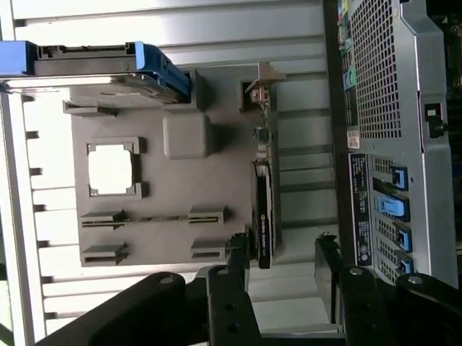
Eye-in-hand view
Grasp planning: width of the grey block seen at (186, 128) (inches)? Leave out the unit.

1.2

